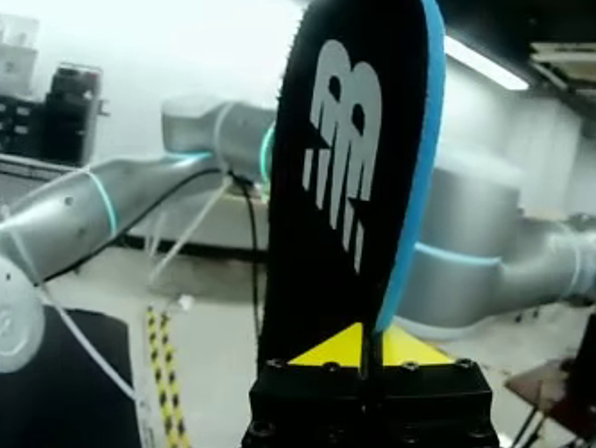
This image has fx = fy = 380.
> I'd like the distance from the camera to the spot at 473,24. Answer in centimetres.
324.4 cm.
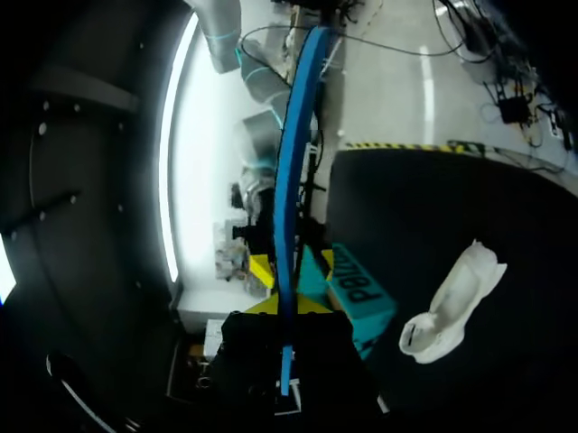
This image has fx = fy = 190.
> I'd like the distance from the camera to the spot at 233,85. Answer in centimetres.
239.4 cm.
